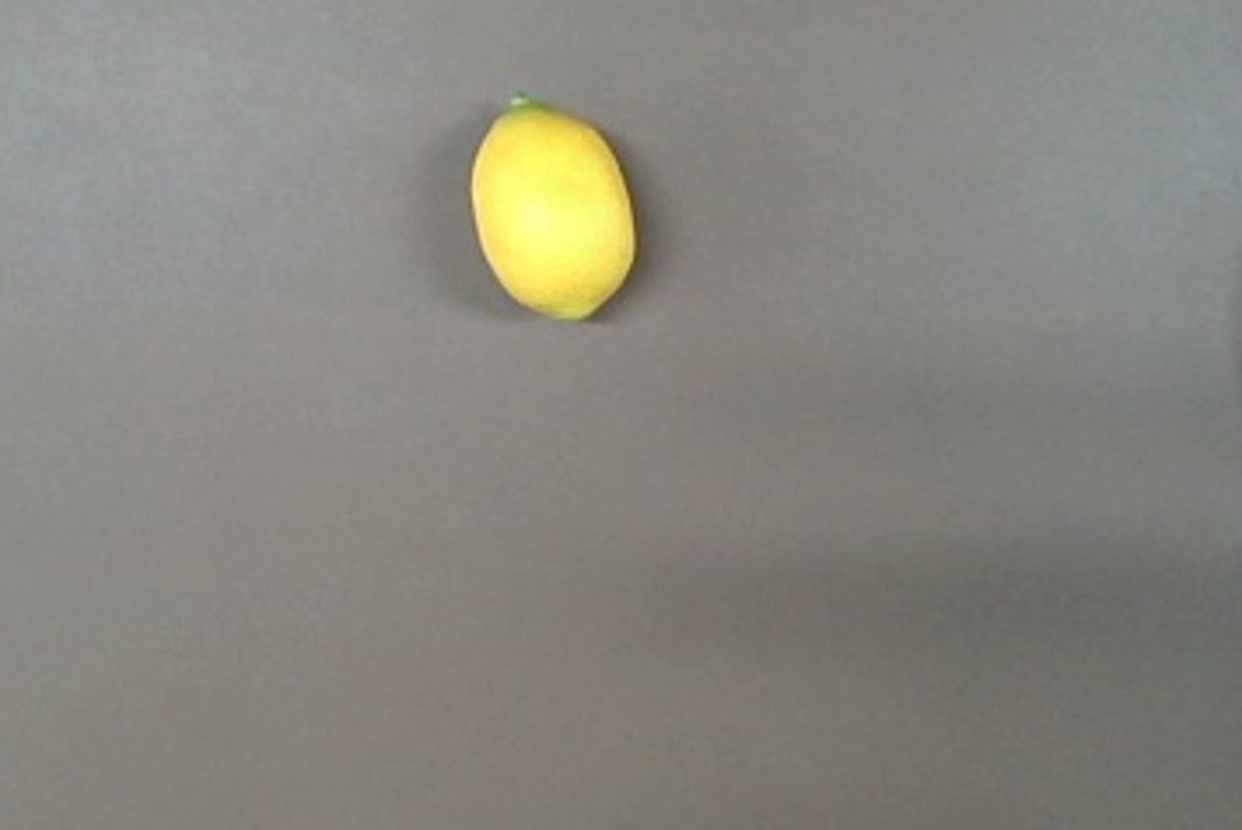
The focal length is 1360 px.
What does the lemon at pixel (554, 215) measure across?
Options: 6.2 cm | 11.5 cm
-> 6.2 cm
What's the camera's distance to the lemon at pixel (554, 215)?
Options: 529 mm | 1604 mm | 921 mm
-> 529 mm
